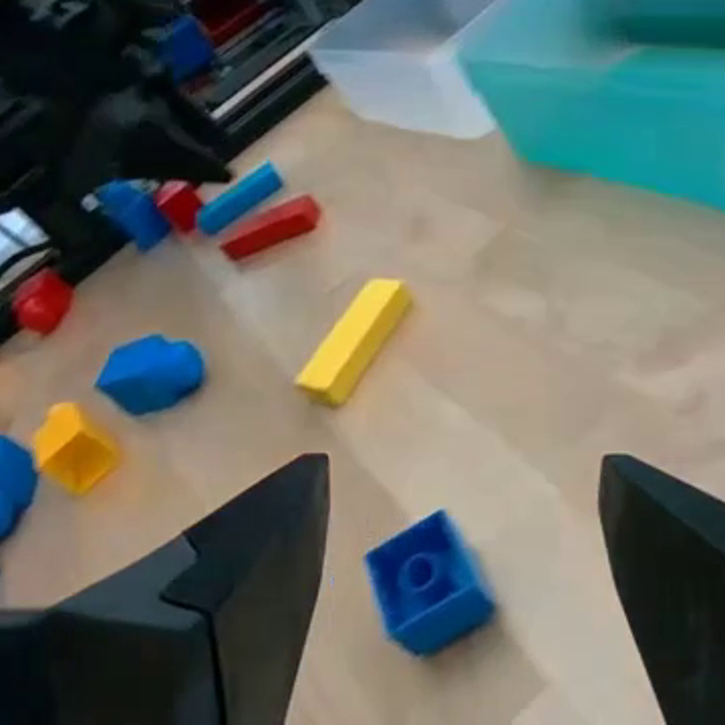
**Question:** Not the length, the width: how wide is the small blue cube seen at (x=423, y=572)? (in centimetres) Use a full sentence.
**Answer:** For the small blue cube seen at (x=423, y=572), the width is 3.4 centimetres.

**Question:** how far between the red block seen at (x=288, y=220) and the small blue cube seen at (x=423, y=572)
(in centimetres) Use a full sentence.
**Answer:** The small blue cube seen at (x=423, y=572) lies at a distance from the red block seen at (x=288, y=220) of about 29.7 centimetres.

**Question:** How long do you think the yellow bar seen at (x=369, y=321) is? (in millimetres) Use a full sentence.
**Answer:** The length of the yellow bar seen at (x=369, y=321) is about 73 millimetres.

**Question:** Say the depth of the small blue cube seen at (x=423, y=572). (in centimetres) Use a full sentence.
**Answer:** In this image, the depth of the small blue cube seen at (x=423, y=572) is roughly 21.3 centimetres.

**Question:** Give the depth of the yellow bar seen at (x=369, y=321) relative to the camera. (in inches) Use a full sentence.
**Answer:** From where the picture was taken, the yellow bar seen at (x=369, y=321) is about 12.8 inches away.

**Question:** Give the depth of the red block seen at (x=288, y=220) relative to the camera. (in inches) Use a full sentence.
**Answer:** From the lens, the red block seen at (x=288, y=220) is about 17.5 inches away.

